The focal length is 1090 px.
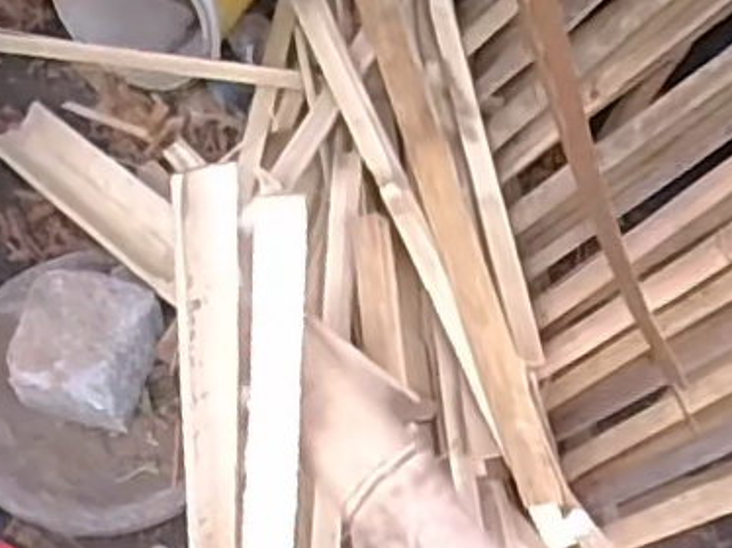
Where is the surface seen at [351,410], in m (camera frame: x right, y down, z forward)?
(-0.008, 0.066, 0.531)

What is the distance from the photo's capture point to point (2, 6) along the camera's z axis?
1127 millimetres

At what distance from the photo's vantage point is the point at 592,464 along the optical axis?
2.714 ft

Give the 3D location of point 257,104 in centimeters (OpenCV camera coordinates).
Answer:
(-10.1, -15.3, 100.2)

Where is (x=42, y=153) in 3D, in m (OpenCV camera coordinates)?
(-0.299, -0.112, 0.984)

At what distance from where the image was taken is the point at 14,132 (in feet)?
3.32

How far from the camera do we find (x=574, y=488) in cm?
83.2

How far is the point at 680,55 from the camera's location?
0.91 m

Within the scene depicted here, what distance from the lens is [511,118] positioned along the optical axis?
94.3cm

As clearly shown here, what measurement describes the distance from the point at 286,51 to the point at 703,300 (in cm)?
45.7

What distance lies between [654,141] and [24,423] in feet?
1.70

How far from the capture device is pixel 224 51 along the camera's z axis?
1.03 metres

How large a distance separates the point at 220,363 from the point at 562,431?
42.6cm

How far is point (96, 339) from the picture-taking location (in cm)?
80.1

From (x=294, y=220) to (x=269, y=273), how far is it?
0.03 meters

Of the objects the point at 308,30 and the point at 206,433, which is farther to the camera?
the point at 308,30

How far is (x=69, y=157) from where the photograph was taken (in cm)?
97.5

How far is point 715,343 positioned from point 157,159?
19.70 inches

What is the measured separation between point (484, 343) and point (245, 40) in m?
0.39

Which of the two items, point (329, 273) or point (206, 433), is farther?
point (329, 273)
